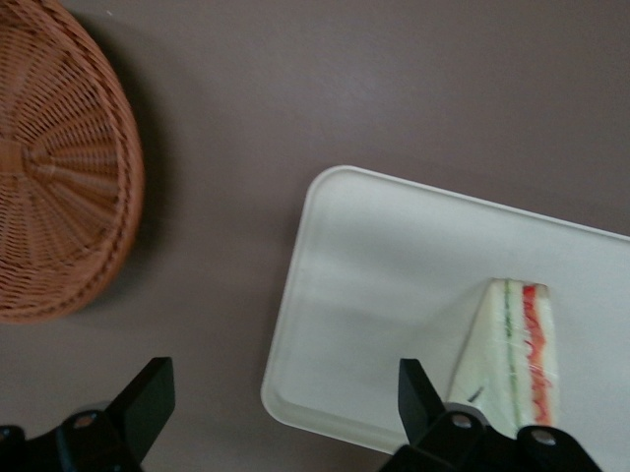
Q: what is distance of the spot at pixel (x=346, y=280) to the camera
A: Roughly 35.5 cm.
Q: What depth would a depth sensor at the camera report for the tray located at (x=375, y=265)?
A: Roughly 34.9 cm from the viewpoint.
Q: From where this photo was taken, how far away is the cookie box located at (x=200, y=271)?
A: No cookie box in view, so I can't say.
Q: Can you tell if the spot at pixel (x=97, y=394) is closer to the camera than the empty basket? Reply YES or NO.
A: NO
